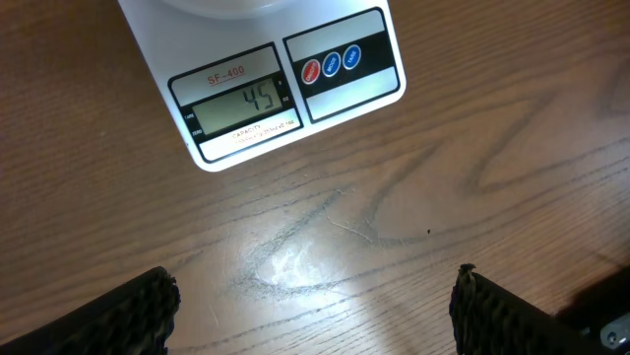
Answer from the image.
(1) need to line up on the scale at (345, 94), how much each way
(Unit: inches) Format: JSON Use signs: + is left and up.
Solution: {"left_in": -0.7, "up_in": 1.1}
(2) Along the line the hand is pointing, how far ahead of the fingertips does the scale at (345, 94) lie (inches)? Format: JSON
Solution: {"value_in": 5.6}
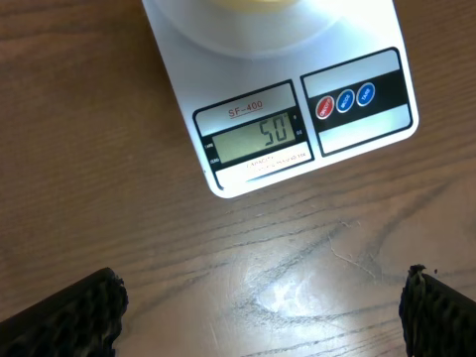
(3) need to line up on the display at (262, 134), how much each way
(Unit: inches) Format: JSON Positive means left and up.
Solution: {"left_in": 0.1, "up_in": 0.2}
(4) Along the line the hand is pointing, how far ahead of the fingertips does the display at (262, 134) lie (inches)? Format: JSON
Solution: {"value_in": 5.2}
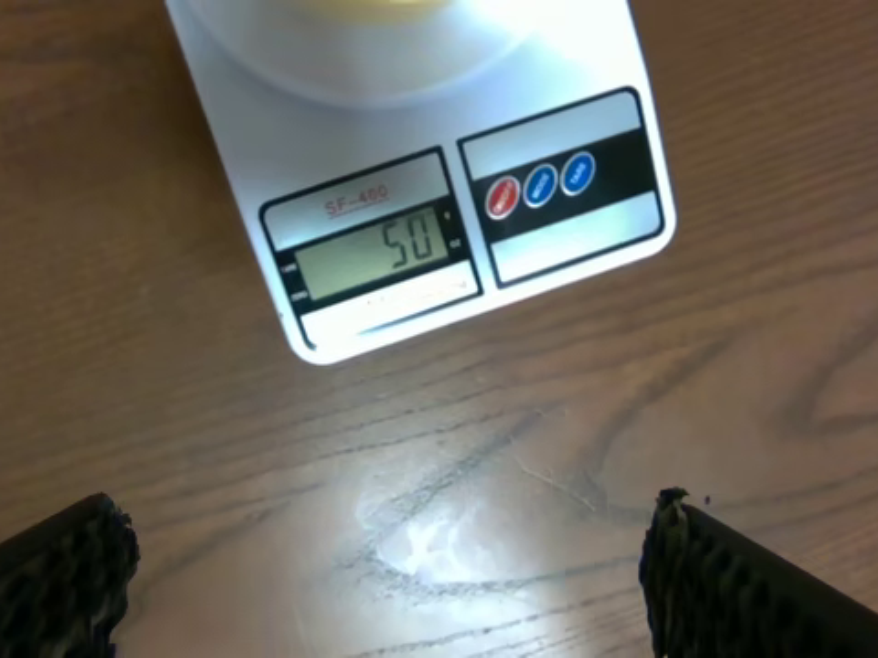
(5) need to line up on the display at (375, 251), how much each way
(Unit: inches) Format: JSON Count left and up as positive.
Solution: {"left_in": 0.2, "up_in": 0.2}
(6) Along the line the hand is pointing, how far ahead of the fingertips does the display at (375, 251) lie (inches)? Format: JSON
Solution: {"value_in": 5.1}
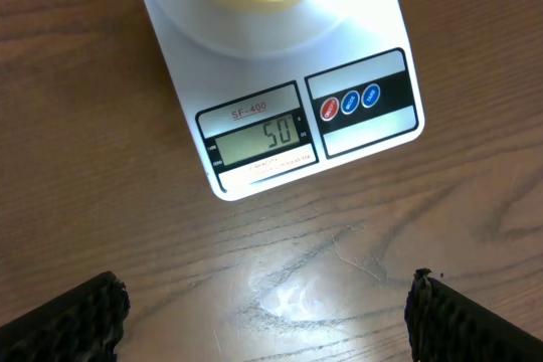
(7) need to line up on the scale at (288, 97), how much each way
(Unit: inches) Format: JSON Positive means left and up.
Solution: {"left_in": -0.5, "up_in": 1.1}
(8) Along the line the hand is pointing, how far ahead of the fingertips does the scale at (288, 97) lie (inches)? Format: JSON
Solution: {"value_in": 5.5}
